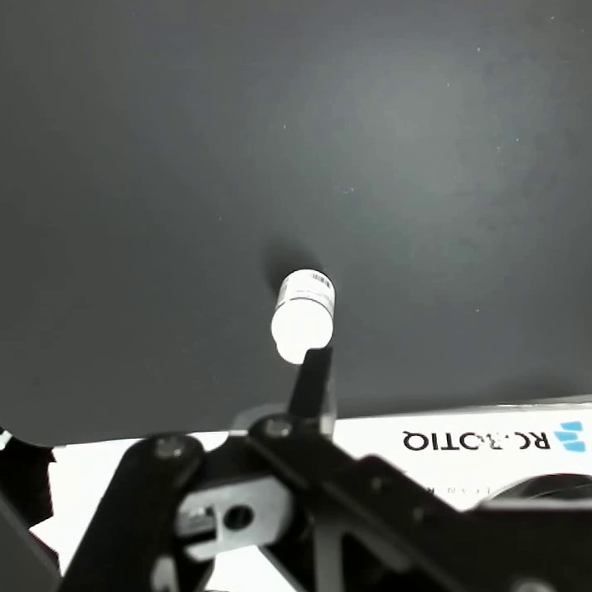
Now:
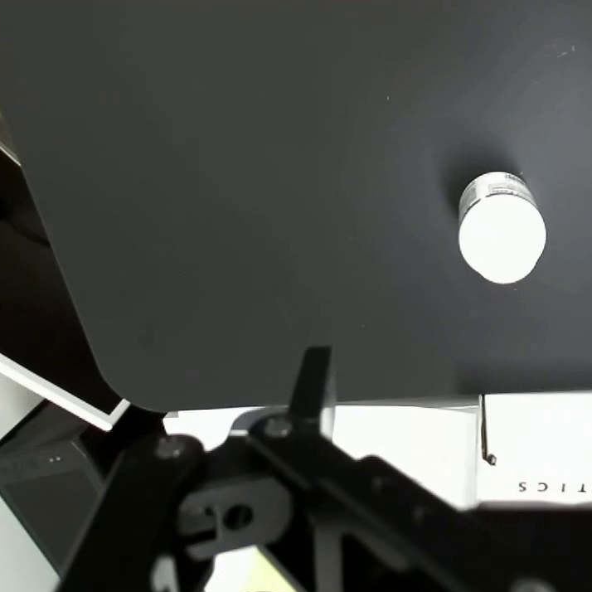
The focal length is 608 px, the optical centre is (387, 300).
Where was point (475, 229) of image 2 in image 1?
[281, 325]
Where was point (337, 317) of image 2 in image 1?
[194, 370]
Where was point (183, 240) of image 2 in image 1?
[62, 317]
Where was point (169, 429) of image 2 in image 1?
[60, 458]
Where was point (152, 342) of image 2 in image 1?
[39, 394]
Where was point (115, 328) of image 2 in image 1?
[6, 384]
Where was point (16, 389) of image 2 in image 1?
out of view
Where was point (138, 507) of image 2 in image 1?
on the gripper
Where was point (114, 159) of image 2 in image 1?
out of view
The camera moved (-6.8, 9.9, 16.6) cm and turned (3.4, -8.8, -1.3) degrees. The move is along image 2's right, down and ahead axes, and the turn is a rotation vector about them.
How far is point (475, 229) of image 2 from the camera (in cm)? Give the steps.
In image 1: (281, 325)
Lens distortion: small
Corrected for the turn = (281, 325) rotated by (-3.4, 8.8, 1.3) degrees = (374, 359)
Parallax in y = 359 - 229 = 130 px
Pixels from centre = 359 - 300 = 59 px
Depth = (focal length * move down - pixels from centre * move ahead) / parallax = (608 * 9.9 - 59 * 16.6) / 130 = (6019.2 - 979.4) / 130 = 5039.8 / 130 = 38.8 cm
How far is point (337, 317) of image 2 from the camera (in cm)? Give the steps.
In image 1: (194, 370)
Lens distortion: small
Corrected for the turn = (194, 370) rotated by (-3.4, 8.8, 1.3) degrees = (290, 400)
Parallax in y = 400 - 317 = 83 px
Pixels from centre = 400 - 300 = 100 px
Depth = (focal length * move down - pixels from centre * move ahead) / parallax = (608 * 9.9 - 100 * 16.6) / 83 = (6019.2 - 1660) / 83 = 4359.2 / 83 = 52.5 cm
